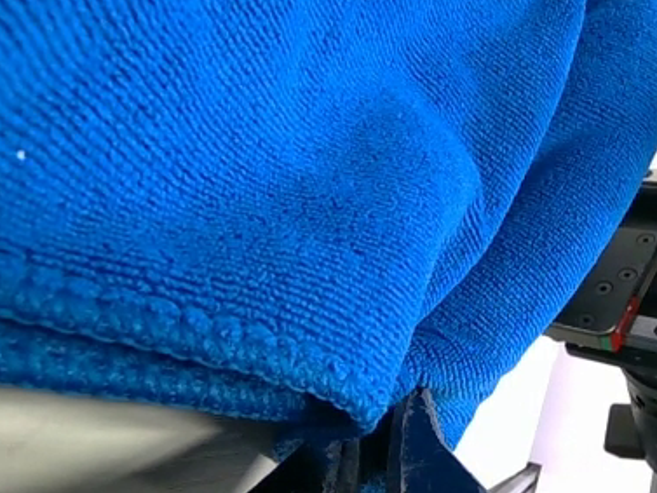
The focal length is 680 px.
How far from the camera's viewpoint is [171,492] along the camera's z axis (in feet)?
0.36

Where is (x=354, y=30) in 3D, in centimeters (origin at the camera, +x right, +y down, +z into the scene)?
(0.5, -3.7, 12.0)

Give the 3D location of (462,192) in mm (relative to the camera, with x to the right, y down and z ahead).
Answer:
(27, -11, 135)

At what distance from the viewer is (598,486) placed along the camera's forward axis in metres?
0.65

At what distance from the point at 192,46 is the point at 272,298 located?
0.112 ft

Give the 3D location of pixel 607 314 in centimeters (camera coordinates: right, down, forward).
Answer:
(8.9, 2.2, 20.8)

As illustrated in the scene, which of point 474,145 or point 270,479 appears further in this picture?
point 474,145

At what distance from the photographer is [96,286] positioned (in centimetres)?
8.0

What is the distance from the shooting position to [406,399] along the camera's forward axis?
5.11 inches

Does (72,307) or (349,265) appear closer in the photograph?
(72,307)

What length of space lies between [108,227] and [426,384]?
0.08 m

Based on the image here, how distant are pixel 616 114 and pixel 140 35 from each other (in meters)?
0.13

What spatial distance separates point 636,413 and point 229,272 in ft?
0.75

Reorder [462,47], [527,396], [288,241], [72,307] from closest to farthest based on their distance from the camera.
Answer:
1. [72,307]
2. [288,241]
3. [462,47]
4. [527,396]

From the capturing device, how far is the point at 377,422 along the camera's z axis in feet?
0.37

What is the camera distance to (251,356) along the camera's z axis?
9.2 cm

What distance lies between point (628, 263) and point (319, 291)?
0.16 metres

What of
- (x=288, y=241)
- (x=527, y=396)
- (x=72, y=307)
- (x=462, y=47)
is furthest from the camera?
(x=527, y=396)

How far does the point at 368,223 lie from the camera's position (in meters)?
0.11

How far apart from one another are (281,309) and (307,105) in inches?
1.37

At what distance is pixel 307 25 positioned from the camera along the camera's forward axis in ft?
0.35

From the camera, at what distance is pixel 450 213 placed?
129 millimetres
